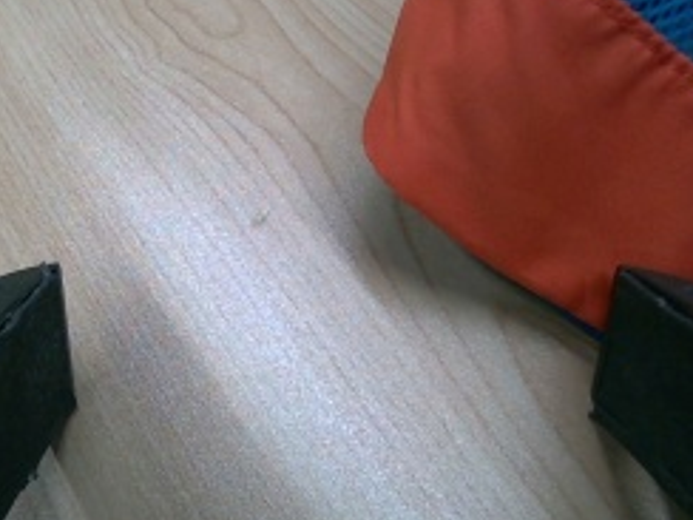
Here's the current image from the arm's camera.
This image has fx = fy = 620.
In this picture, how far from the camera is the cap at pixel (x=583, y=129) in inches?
3.4 in.
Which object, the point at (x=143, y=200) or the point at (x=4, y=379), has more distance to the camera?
The point at (x=143, y=200).
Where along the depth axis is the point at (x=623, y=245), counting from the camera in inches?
3.7 in.
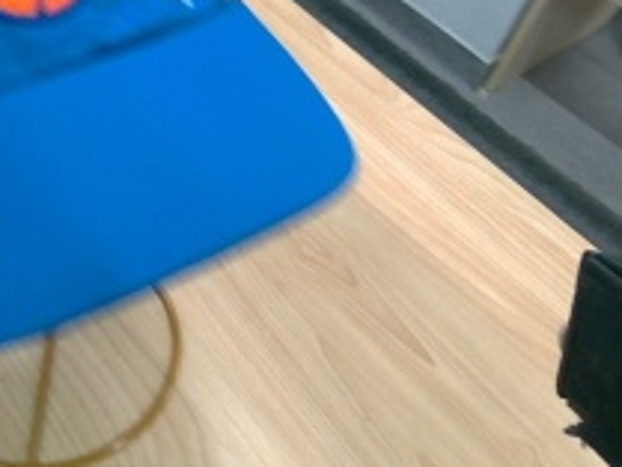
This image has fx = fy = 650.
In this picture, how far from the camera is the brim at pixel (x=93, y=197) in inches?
6.2 in.
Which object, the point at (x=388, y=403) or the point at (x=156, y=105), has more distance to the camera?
The point at (x=388, y=403).
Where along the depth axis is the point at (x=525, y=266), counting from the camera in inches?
19.8 in.
